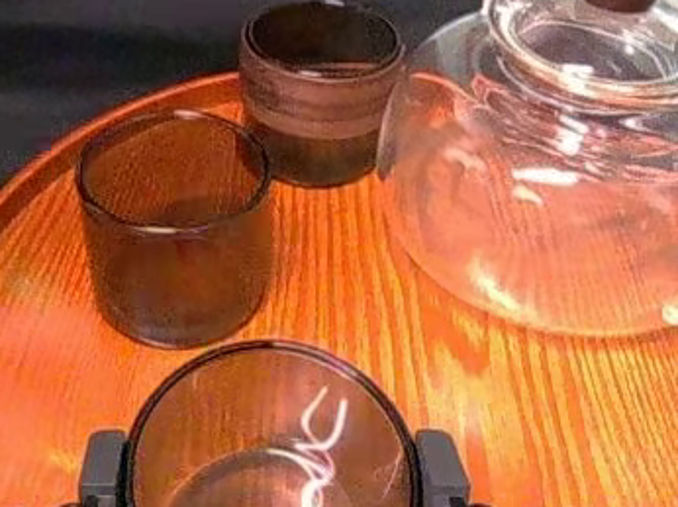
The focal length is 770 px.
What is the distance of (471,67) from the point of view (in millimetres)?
282

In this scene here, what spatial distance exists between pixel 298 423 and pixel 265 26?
0.671ft

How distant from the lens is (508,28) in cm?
27.7

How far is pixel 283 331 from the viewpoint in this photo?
286 mm

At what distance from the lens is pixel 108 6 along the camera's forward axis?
0.460 meters

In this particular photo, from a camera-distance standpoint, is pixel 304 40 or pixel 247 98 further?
pixel 304 40

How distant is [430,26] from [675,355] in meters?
0.259

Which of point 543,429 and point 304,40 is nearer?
point 543,429

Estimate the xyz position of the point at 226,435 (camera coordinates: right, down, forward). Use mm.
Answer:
(-30, 48, 203)

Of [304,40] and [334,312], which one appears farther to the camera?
[304,40]

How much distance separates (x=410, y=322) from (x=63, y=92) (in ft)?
0.732

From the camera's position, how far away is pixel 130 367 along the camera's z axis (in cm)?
26.5

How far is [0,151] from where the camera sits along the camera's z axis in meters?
0.350

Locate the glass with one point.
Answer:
(273,484)

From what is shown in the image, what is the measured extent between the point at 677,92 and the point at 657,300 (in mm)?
67

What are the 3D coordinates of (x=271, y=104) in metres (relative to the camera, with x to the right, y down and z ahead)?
(-0.029, -0.062, 0.319)

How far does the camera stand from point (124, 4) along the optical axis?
46.4 centimetres

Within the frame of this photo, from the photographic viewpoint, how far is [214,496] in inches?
7.89
